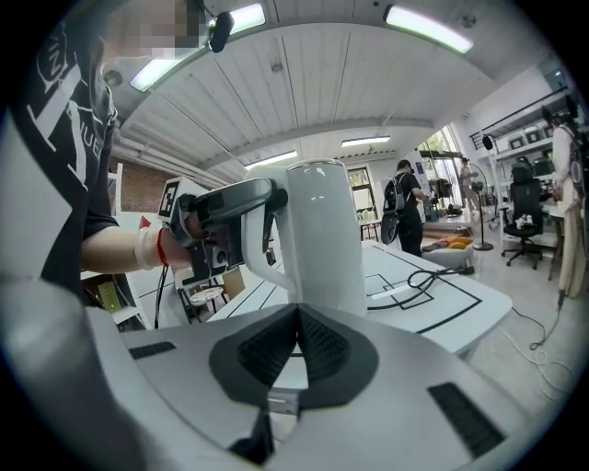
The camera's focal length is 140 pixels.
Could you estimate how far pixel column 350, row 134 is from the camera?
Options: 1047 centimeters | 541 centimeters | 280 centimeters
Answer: 280 centimeters
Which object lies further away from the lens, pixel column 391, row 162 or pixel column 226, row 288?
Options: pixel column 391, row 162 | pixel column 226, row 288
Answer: pixel column 391, row 162
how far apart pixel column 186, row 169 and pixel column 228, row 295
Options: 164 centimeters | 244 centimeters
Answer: 244 centimeters
